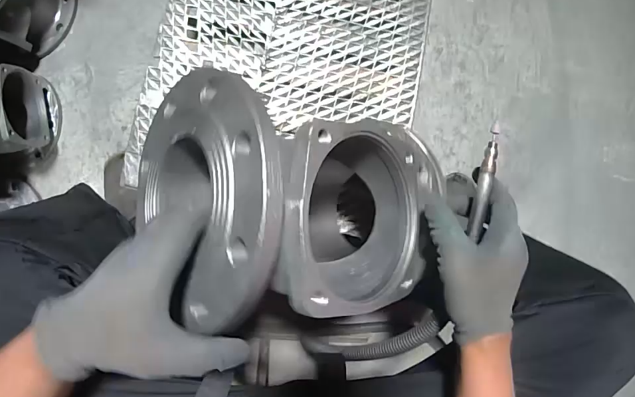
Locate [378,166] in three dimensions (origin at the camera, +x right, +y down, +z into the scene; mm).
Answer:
(58, -30, 382)

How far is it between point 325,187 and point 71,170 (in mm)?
573

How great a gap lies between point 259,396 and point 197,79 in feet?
1.099

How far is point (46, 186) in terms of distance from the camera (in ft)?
2.371

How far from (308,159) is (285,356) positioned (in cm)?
63.6

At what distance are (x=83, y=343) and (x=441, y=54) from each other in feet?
2.573

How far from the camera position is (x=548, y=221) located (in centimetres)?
79.4

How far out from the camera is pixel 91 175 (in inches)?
29.00

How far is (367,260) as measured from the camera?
0.390 metres

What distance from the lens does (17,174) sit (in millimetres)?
742

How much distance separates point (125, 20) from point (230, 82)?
0.615 m

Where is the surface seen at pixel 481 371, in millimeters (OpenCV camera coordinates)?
(147, 156, 320)

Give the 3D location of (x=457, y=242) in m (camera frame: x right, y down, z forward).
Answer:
(0.125, 0.040, 0.348)

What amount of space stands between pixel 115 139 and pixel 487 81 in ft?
2.554

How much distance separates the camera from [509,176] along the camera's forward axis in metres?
0.799

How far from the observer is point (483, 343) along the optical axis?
1.071ft

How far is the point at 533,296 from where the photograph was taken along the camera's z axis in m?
0.422

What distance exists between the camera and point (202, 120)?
0.295m
